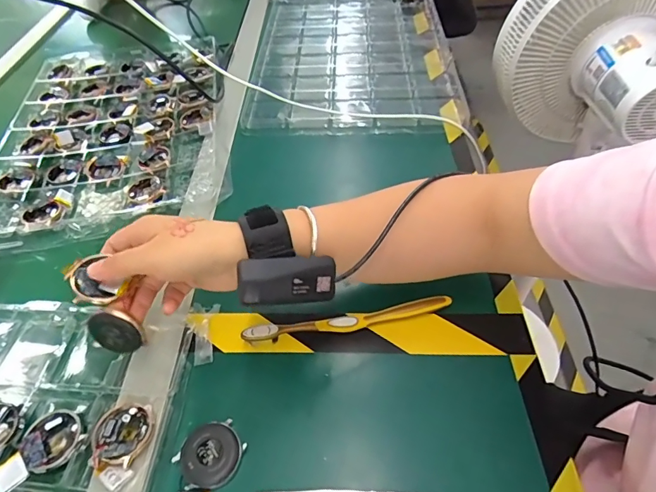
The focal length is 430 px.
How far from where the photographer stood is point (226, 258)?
31.0 cm

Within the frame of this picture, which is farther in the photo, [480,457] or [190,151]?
[190,151]

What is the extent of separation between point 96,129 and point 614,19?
2.403 feet

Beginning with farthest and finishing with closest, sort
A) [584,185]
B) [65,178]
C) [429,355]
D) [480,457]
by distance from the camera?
[65,178], [429,355], [480,457], [584,185]

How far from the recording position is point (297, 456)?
31.1 cm

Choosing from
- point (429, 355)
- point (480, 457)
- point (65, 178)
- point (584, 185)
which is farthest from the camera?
point (65, 178)

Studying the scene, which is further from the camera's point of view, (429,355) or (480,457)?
(429,355)

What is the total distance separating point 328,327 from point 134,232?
17.8 centimetres

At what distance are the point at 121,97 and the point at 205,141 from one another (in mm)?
209

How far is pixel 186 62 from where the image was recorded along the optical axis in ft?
2.272

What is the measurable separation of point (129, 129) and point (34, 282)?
24.3cm

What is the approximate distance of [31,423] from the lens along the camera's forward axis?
32.8 centimetres

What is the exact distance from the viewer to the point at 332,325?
0.368m

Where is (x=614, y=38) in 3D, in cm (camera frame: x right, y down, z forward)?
(38.5, -27.9, 60.1)

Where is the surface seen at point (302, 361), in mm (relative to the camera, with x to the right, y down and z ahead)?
(-23, 98, 361)

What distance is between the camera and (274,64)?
2.272 ft

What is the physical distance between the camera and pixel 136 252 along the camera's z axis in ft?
1.012

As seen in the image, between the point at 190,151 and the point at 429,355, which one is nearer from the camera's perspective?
the point at 429,355

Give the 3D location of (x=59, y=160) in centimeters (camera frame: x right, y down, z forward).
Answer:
(-36.5, -11.6, 55.9)

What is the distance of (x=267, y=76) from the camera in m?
0.667

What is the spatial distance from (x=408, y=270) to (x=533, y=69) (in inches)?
18.34

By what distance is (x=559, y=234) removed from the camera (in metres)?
0.276

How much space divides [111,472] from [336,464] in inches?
6.33
